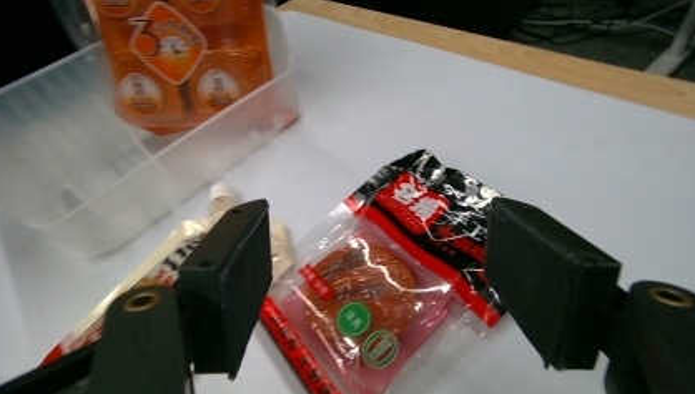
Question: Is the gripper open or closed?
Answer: The gripper is open.

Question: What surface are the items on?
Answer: A white tabletop with a wooden edge

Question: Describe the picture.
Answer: Two black gripper jaws are spread on either side of a red, black and clear food packet on a white table, with a spouted pouch nearby and a clear plastic bin holding an orange package behind.

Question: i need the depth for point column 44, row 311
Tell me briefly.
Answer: I'd estimate 24.8 cm.

